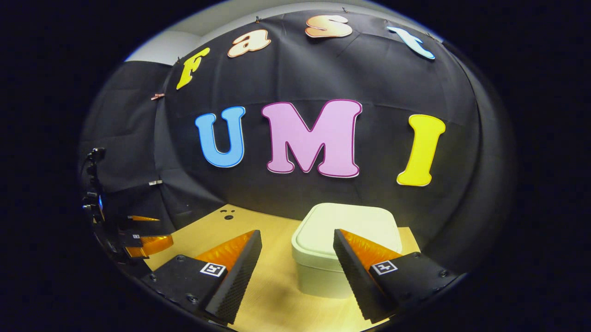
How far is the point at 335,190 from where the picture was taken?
53.9 cm

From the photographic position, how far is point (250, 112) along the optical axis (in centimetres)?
50.5

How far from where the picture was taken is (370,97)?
35.8 cm

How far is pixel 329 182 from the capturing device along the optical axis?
0.53m

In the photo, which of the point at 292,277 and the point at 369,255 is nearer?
the point at 369,255

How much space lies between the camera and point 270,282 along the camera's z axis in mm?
331

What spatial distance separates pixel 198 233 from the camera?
0.56 metres

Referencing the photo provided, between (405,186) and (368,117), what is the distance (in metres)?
0.31

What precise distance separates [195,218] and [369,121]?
1.17 metres

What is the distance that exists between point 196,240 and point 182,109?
773mm

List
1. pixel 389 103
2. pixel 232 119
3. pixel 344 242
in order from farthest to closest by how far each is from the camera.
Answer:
pixel 232 119
pixel 389 103
pixel 344 242

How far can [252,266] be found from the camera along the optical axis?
0.323ft

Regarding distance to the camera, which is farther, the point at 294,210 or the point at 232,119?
the point at 294,210

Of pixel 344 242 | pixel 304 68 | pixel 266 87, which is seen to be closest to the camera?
pixel 344 242

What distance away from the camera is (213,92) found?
0.49 metres

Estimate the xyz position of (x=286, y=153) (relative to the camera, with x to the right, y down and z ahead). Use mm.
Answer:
(-33, -74, 531)

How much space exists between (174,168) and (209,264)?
0.98 metres

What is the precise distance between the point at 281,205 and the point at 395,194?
0.50m

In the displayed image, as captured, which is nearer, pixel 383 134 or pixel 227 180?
pixel 383 134

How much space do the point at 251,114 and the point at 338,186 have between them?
0.45 meters

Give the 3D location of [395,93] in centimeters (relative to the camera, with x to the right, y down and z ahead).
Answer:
(31.2, -27.6, 31.7)

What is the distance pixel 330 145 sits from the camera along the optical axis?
18.29 inches

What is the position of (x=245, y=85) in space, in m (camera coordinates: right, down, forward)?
(-0.192, -0.383, 0.462)
